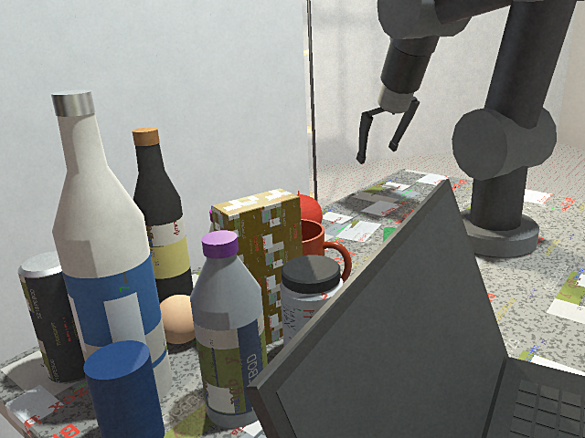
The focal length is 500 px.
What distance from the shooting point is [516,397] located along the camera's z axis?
45.8cm

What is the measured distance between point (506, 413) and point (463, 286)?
121 mm

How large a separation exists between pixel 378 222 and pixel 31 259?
575mm

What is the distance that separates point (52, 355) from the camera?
52.6 centimetres

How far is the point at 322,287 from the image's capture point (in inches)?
19.23

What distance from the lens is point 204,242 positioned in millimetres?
421

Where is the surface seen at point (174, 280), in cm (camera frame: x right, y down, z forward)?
(-15.6, 8.2, 67.1)

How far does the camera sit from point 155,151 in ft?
2.046

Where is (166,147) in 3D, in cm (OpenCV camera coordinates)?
(-26.3, -15.1, 106.7)

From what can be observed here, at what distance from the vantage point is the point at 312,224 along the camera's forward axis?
677 millimetres

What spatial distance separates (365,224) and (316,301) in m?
0.429

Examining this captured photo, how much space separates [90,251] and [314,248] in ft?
0.914

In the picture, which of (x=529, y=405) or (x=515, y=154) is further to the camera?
(x=515, y=154)

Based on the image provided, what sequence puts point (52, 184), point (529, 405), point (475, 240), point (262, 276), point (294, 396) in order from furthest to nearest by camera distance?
point (52, 184) → point (475, 240) → point (262, 276) → point (529, 405) → point (294, 396)

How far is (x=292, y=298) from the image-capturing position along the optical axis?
0.496 metres

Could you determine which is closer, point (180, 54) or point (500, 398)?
point (500, 398)

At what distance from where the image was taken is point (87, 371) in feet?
1.372
